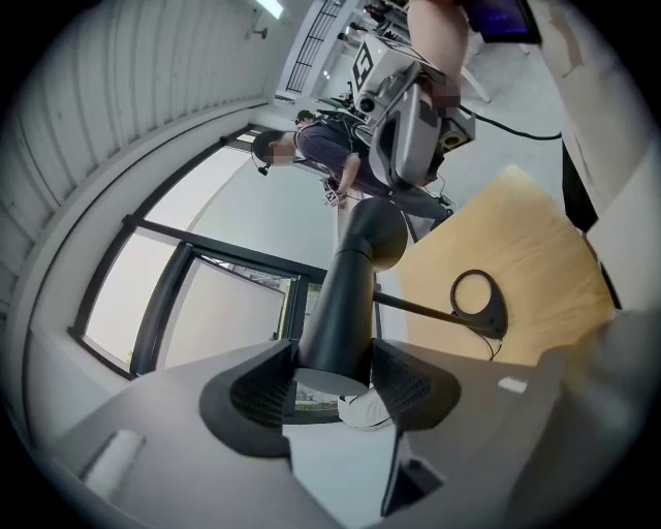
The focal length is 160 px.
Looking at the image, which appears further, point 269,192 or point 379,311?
point 269,192

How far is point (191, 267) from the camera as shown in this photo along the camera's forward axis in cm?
84.7

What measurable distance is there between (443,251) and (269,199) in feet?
4.96

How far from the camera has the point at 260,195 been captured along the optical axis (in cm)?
142.2

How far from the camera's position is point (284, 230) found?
1323 millimetres

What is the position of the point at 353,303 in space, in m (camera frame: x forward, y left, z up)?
(0.099, -0.016, -0.026)

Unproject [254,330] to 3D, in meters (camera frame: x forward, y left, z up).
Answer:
(0.996, 0.540, -0.481)

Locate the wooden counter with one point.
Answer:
(542, 257)

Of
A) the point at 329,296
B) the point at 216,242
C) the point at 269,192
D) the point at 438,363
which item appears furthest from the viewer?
the point at 269,192

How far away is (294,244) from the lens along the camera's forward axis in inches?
51.02

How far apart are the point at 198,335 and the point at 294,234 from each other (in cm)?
106.6

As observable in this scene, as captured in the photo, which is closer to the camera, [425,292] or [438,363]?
[438,363]

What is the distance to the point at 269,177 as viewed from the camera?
5.328ft

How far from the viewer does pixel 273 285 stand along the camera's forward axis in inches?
48.61

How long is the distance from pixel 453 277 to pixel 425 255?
16.0 centimetres

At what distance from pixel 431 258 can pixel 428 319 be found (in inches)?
9.00

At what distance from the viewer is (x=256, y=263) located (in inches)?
38.69

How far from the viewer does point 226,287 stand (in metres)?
1.00
